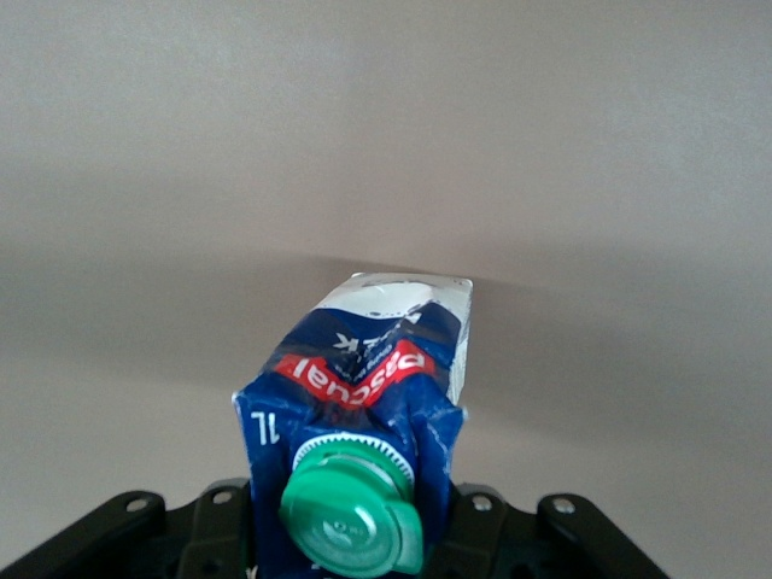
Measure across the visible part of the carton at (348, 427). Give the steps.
Real size: about 5.4 cm
Edges: (239, 420), (458, 434)
Size in the image = sqrt((458 - 239)^2 + (434 - 420)^2) = 219 px
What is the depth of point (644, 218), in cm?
29.9
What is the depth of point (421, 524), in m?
0.105
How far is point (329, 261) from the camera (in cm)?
32.1
